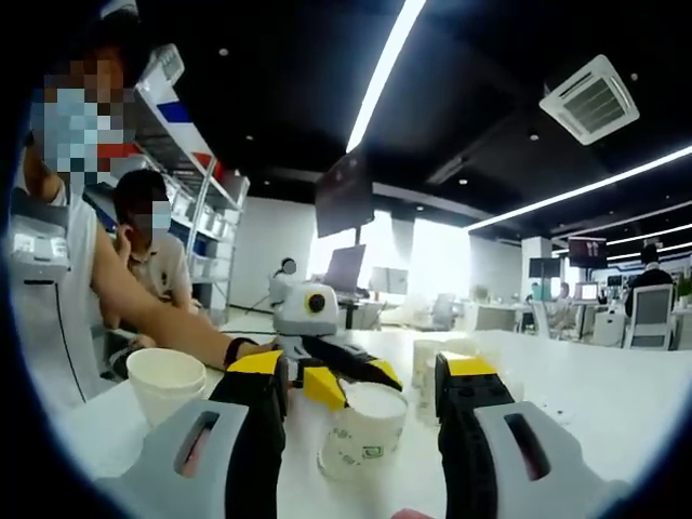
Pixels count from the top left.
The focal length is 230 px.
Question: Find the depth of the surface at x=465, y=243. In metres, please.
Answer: 5.616 m

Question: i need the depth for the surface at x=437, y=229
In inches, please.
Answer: 217.6 in

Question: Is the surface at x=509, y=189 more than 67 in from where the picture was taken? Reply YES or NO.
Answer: YES

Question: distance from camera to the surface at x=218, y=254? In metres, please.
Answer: 3.236 m

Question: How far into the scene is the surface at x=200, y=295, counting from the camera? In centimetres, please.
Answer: 291.6 cm

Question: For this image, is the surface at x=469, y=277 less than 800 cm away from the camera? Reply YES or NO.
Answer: YES

